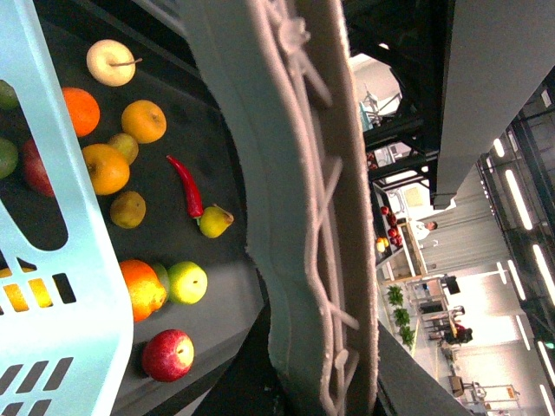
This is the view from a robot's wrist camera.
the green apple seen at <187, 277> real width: 68 mm.
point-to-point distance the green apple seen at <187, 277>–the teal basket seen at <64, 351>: 400 mm.
